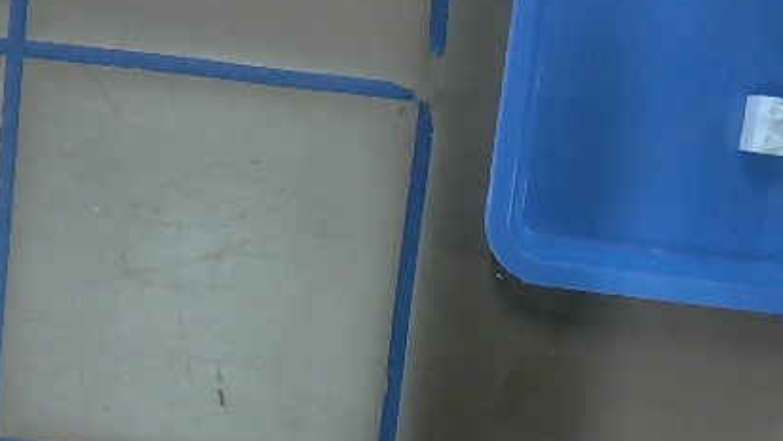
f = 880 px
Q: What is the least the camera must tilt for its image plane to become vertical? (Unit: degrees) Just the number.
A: 82
